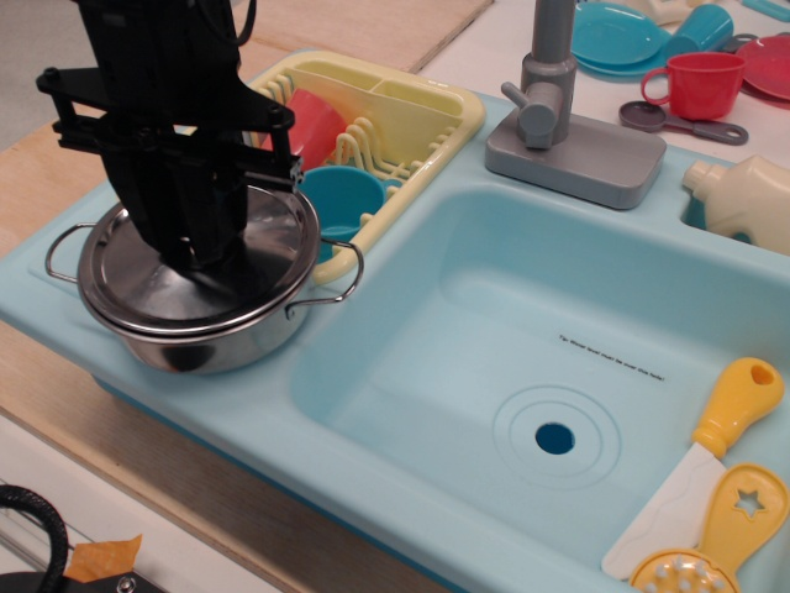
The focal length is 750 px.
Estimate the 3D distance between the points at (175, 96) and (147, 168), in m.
0.042
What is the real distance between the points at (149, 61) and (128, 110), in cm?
2.2
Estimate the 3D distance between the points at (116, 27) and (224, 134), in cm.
4.8
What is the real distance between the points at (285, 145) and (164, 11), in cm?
5.5
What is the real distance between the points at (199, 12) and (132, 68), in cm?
2.9
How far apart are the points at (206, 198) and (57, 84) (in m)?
0.068
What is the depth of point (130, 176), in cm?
27.4
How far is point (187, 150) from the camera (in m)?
0.262
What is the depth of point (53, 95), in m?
0.278
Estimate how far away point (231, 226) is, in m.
0.302
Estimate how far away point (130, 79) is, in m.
0.248
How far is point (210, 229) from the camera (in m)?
0.278
